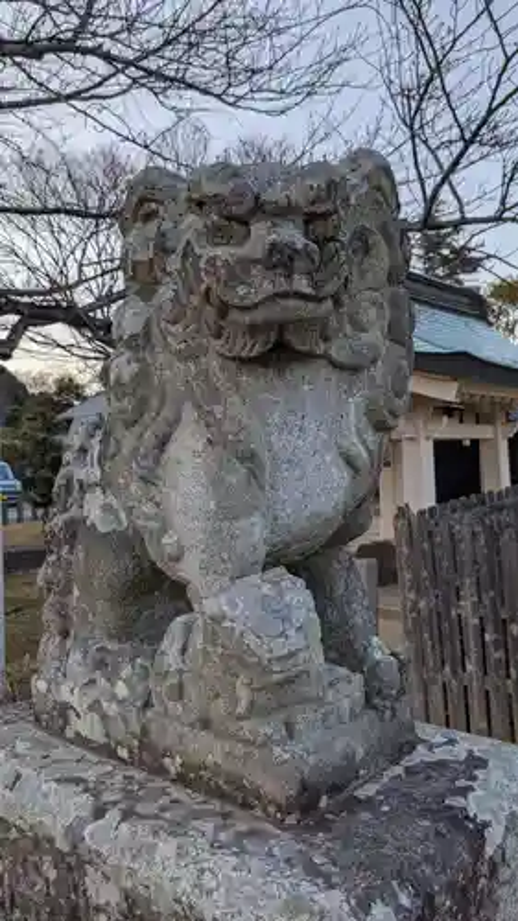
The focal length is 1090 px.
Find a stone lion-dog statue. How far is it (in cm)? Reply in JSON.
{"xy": [238, 487], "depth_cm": 140.4}
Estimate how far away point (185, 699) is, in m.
1.40
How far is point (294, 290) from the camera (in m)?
1.33
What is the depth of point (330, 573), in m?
1.57
